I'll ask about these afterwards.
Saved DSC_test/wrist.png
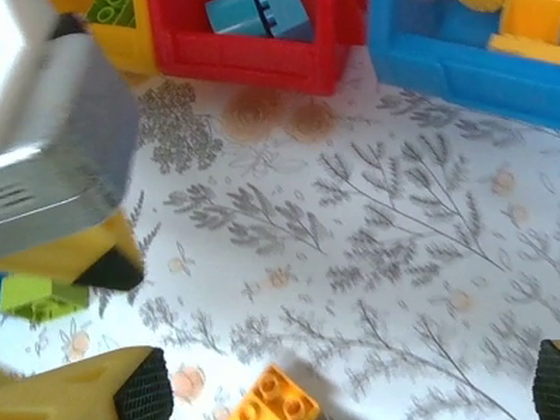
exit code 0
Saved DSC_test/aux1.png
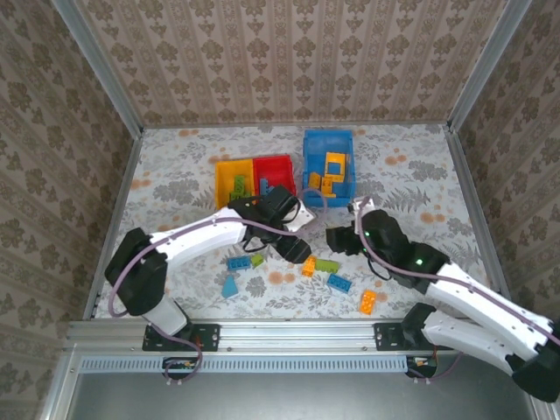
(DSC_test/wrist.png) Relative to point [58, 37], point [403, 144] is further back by 18.5 cm.
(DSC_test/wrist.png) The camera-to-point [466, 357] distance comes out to 25.7 cm.
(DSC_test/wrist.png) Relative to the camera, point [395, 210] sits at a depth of 29.6 cm.
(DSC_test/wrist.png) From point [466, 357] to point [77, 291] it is 21.7 cm.
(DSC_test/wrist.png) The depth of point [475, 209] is 28.1 cm.
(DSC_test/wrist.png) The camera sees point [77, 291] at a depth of 33.4 cm.
